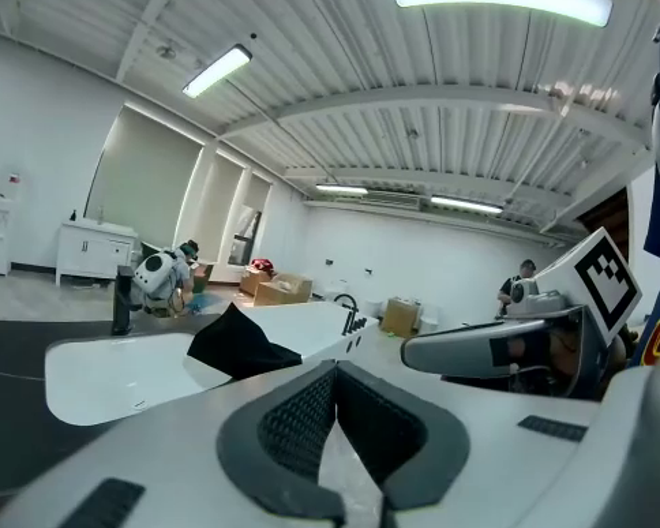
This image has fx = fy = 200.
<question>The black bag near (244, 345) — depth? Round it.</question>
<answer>0.6m</answer>
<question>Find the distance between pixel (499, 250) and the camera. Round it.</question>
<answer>3.8m</answer>
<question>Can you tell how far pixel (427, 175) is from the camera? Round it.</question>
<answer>3.1m</answer>
